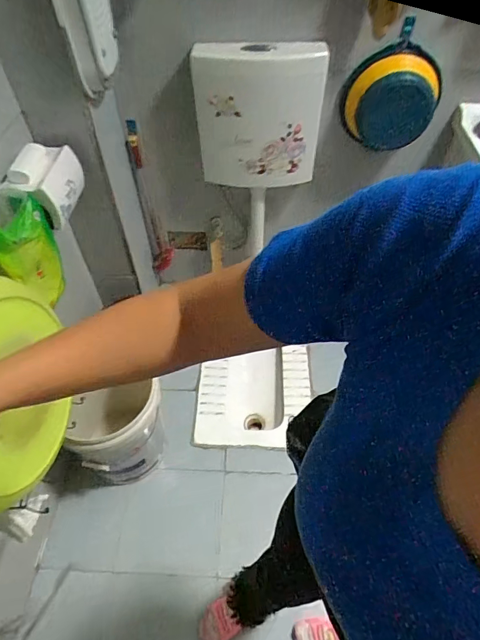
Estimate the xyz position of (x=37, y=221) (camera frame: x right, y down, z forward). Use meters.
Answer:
(-0.475, -0.231, 0.989)

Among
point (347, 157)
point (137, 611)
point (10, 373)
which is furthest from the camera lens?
point (347, 157)

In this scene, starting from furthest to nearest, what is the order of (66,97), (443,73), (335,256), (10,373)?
(443,73) → (66,97) → (10,373) → (335,256)

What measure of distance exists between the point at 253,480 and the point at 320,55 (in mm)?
1317

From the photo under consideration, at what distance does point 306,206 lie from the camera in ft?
5.510

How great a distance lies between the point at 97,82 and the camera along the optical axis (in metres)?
1.080

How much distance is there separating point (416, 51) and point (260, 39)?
1.542 feet

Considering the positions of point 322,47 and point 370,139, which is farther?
point 370,139

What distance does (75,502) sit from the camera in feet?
4.262

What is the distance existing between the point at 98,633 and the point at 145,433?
1.722 ft

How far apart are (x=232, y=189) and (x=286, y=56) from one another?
1.443ft

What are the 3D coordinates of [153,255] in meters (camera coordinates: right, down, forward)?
(-0.365, -0.273, 1.788)

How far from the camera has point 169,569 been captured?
1225mm

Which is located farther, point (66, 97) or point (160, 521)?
point (160, 521)

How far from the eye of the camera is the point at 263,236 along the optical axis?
171.4 centimetres

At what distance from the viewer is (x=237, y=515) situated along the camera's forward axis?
1.321m

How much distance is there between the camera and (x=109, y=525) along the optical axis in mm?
1276

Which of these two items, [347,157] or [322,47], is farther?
[347,157]

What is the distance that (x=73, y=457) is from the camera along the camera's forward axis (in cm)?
118.5

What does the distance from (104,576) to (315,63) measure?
1583 mm

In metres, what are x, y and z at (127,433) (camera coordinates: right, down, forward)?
(-0.293, 0.296, 1.096)

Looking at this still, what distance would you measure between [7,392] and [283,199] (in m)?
1.400

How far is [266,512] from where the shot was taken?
1.320 m
